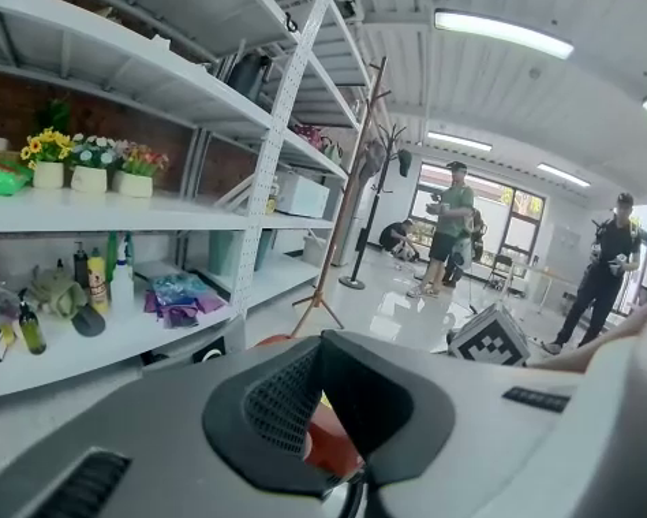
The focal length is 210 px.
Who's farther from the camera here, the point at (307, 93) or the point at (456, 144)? The point at (456, 144)
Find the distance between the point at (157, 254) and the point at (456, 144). Approx. 5569 mm
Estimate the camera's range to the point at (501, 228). Approx. 4399 mm
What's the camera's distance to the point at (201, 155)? Approx. 1016 mm
